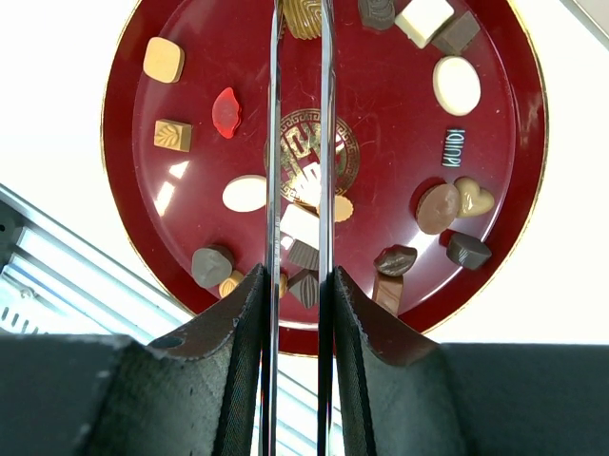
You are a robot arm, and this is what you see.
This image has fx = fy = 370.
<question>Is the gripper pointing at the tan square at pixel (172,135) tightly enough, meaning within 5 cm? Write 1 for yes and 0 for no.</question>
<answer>0</answer>
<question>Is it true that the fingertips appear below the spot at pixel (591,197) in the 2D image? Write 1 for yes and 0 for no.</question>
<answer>1</answer>
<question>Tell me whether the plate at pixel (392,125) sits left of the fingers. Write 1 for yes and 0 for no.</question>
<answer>0</answer>
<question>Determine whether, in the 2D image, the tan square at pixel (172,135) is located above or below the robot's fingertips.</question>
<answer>above</answer>
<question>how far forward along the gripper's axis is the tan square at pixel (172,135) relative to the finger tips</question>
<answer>13.8 cm</answer>
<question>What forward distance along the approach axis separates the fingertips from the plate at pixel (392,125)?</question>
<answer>13.8 cm</answer>
